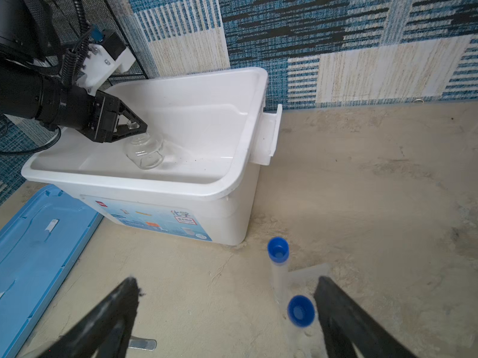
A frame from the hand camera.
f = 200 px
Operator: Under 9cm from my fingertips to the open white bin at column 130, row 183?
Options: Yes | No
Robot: No
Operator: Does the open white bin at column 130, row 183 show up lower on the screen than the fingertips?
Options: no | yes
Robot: no
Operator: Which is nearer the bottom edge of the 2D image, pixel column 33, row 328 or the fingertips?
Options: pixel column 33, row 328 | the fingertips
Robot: pixel column 33, row 328
